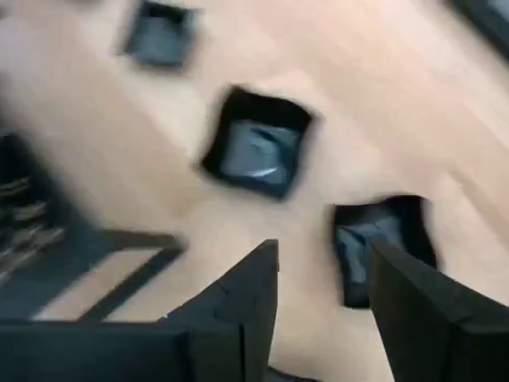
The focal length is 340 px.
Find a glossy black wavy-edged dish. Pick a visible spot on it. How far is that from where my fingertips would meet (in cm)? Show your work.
Where the fingertips would meet: at (319, 251), depth ≈ 10.9 cm
Glossy black wavy-edged dish: at (264, 123), depth ≈ 32.0 cm
Ahead = object depth − fingertip depth = 32.0 − 10.9 = 21.1 cm
Right of the fingertips ≈ -3.1 cm
Down from the fingertips ≈ -8.3 cm
Total distance = √(ahead² + right² + down²) = √(21.1² + (-3.1)² + (-8.3)²) = 22.9 cm
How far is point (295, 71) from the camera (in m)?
0.336
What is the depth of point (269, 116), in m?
0.312
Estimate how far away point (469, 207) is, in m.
0.320
